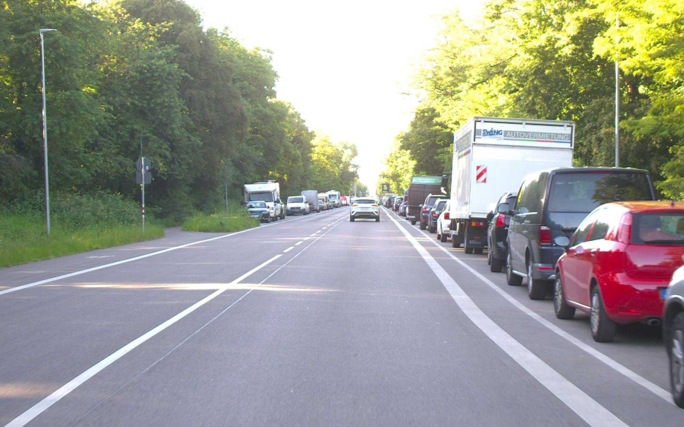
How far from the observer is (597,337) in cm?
1403

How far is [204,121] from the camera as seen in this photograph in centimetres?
7744

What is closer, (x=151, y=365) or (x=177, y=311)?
(x=151, y=365)

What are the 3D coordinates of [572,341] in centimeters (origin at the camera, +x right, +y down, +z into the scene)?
(248, 138, 1359)

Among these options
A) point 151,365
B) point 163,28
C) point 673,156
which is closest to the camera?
point 151,365

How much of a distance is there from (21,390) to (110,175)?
214 ft

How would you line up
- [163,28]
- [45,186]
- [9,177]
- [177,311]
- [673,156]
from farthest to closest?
[163,28] → [45,186] → [9,177] → [673,156] → [177,311]

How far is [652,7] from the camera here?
41971 mm

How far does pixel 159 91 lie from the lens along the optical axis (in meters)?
72.9

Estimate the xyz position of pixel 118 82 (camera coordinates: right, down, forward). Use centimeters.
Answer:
(-1259, -733, 7083)

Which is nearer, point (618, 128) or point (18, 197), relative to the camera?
point (618, 128)

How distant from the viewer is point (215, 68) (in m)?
79.5

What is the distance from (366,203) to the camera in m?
76.2

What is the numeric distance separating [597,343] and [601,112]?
32711mm

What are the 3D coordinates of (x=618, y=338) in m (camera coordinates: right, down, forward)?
(2.85, 1.27, 12.97)

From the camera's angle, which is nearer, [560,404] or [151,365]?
[560,404]

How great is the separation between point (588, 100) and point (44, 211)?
24791mm

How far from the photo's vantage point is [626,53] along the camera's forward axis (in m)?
40.7

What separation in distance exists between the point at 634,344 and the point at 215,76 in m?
67.2

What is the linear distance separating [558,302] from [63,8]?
44768mm

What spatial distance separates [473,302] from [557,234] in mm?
1620

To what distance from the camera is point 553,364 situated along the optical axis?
11.6 metres

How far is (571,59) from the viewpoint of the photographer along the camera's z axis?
4689 centimetres
